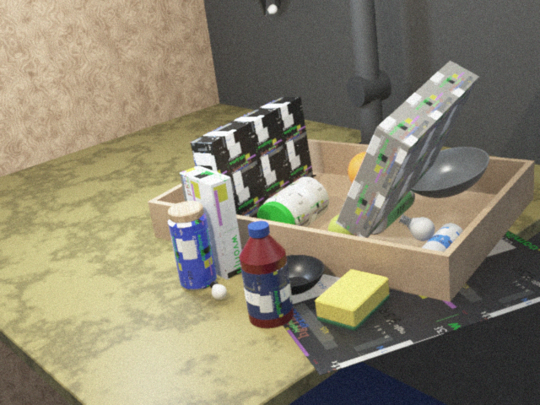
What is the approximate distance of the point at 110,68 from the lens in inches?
79.27

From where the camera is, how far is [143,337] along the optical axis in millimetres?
1074

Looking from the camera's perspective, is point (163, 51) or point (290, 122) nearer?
point (290, 122)

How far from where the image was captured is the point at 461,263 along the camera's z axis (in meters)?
1.08

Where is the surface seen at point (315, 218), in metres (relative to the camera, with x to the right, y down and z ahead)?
(0.085, 0.029, 1.333)

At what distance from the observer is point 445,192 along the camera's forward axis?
1245 millimetres

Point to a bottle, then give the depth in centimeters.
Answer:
(266, 278), 102.2 centimeters

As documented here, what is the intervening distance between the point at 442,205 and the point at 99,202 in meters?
0.75

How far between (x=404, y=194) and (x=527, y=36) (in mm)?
447

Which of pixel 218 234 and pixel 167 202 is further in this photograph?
pixel 167 202

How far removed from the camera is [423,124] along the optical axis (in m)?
1.07

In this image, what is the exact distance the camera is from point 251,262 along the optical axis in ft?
3.34

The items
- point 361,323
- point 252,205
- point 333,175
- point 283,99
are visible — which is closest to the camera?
point 361,323

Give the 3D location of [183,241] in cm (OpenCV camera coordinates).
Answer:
(-13.7, 6.2, 114.7)

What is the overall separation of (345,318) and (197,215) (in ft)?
0.95

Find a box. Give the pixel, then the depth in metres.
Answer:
(258, 153), 1.371 metres

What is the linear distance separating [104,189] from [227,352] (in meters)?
0.79

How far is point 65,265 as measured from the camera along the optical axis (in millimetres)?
1337

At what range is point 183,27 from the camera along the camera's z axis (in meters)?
2.14
